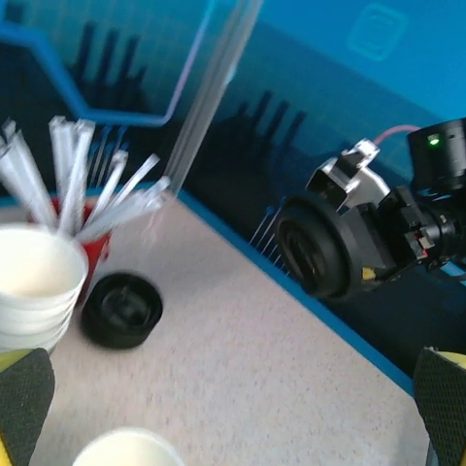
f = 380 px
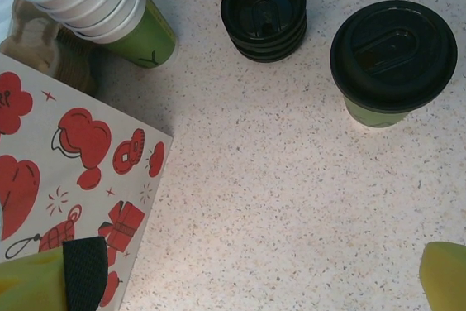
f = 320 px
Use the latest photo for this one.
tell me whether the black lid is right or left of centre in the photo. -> right
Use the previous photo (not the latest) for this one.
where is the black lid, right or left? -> left
